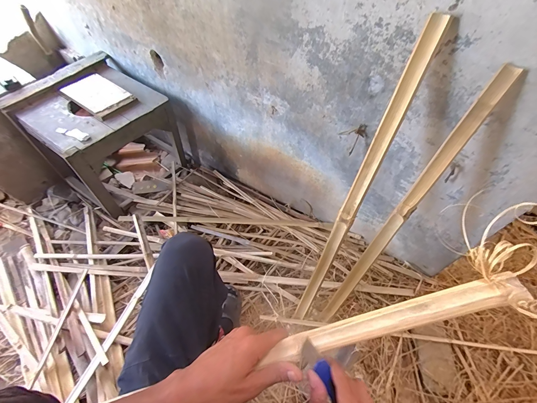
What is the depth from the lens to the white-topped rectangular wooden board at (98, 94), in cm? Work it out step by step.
Edge pixels: (59, 90), (137, 100)
True span across the view ≈ 29.2 cm
Apparent span = √((137 - 59)² + (100 - 90)²) = 79 px
Focal length ≈ 260 px
Distance = focal length · true span / apparent span = 260 · 29.2 / 79 = 96.1 cm
